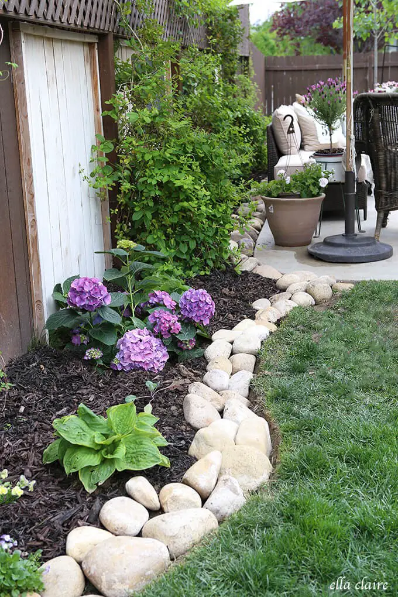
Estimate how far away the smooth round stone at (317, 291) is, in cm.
442.2
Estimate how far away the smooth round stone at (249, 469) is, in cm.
252.1
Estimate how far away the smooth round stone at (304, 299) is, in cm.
433.6
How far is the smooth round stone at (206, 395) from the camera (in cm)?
311.1
